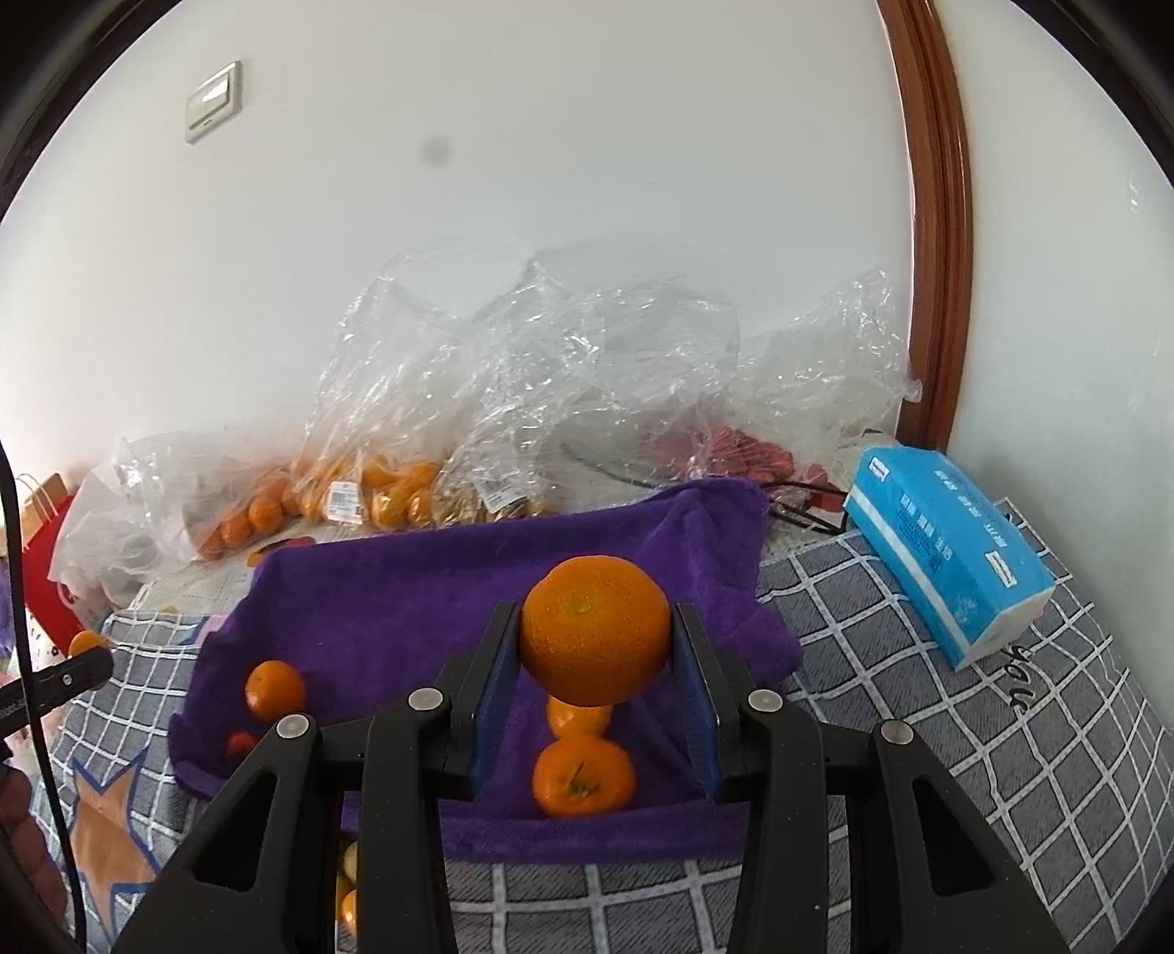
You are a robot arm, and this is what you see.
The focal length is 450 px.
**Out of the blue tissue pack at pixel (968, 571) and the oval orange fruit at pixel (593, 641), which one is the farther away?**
The blue tissue pack

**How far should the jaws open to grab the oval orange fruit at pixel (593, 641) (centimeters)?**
3.7 cm

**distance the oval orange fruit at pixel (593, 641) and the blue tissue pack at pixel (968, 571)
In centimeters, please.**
21.9 cm

